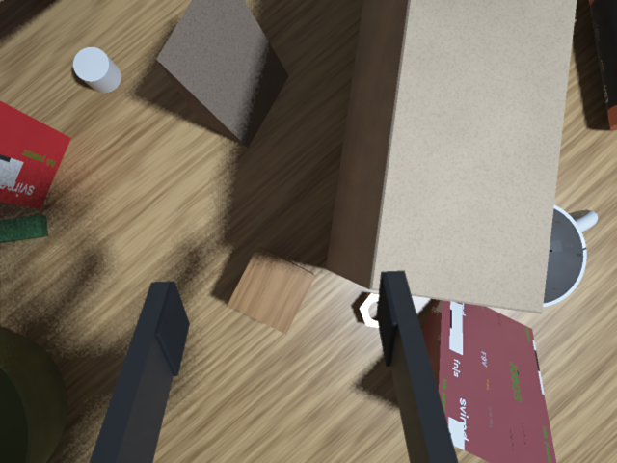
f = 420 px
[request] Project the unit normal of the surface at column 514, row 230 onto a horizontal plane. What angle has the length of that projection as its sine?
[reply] 0°
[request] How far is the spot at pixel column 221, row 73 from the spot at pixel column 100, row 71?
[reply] 4.3 inches
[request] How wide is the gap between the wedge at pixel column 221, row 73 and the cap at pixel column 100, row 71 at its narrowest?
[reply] 2.9 inches
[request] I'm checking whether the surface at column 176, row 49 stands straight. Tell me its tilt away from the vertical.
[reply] 23°
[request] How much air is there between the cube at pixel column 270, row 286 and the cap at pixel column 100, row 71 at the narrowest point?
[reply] 7.1 inches
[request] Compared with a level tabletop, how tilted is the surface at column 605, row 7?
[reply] 81°
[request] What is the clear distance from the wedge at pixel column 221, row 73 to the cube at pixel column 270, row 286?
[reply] 3.3 inches
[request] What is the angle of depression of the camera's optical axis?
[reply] 86°
